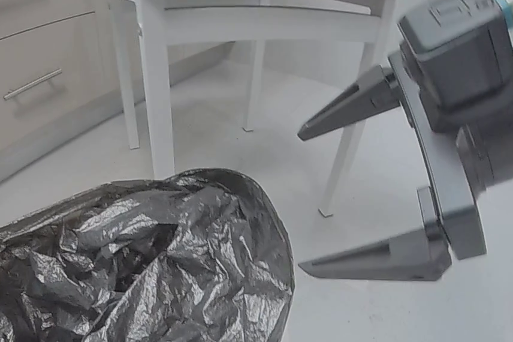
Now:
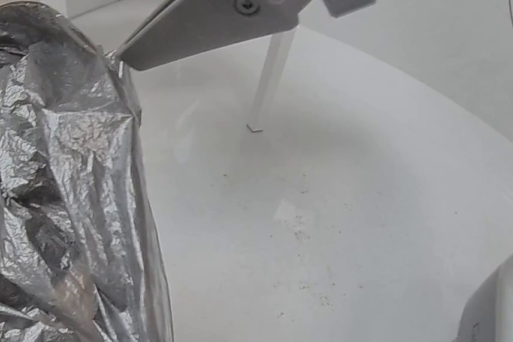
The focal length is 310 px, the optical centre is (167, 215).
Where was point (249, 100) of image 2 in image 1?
[318, 183]
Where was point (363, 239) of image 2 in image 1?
[430, 316]
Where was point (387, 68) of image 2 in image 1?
hidden
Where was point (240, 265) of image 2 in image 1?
out of view
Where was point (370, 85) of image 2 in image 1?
hidden
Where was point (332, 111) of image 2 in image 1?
[395, 186]
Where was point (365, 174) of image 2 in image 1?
hidden
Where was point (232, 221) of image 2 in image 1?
[314, 308]
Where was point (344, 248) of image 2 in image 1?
[413, 327]
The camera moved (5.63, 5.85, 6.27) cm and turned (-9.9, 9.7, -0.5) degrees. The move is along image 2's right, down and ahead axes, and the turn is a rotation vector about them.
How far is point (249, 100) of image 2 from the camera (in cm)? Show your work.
In image 1: (318, 183)
Lens distortion: too large to triangulate
Depth: about 64.0 cm
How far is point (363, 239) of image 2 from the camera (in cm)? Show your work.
In image 1: (430, 316)
Lens distortion: too large to triangulate
Depth: about 44.3 cm
